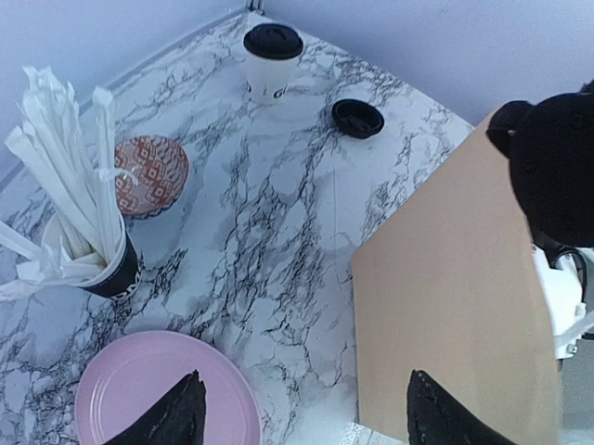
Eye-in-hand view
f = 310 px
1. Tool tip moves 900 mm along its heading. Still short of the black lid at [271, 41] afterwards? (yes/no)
no
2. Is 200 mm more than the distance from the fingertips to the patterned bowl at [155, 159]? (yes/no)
no
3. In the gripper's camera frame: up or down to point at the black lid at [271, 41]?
up
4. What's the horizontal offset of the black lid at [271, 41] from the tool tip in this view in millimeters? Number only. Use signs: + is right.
-47
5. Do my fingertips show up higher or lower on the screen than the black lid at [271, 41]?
lower
